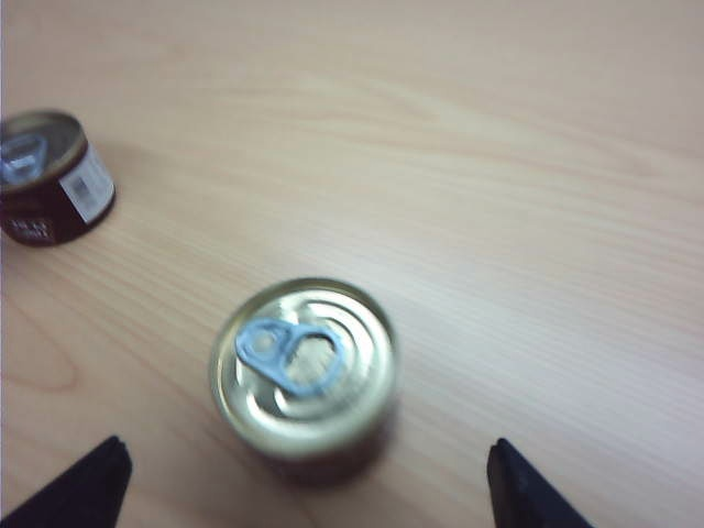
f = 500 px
Question: What distance is pixel <477, 472> from the camera at (cm)? Number only.
Answer: 16.0

Question: Work out how far pixel <530, 436> is from the camera's viewpoint. [cm] Number only.
Answer: 16.6

Question: How far off is pixel <589, 179> from whoever took this picture (cm)? Number only.
Answer: 24.2

Question: Work out how far pixel <205, 149> is from the camera's viewpoint. [cm] Number only.
Answer: 27.9

Question: From where this photo was taken, how far away is pixel <276, 146> (cm)? Number only.
Answer: 27.6

